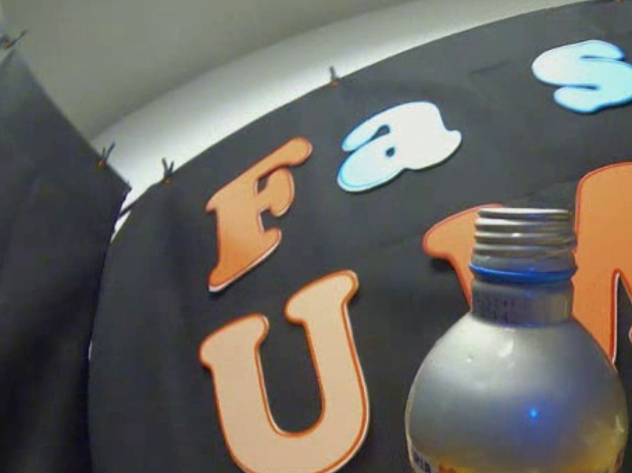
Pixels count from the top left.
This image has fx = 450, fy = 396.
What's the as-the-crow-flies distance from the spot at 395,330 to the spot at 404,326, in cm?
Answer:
1.5 centimetres
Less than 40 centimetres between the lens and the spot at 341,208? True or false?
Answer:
False
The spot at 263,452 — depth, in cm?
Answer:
55.6 centimetres
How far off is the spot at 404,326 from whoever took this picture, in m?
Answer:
0.563 metres
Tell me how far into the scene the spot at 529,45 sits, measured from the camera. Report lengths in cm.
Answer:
86.5 centimetres
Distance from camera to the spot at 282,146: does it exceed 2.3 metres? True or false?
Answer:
False
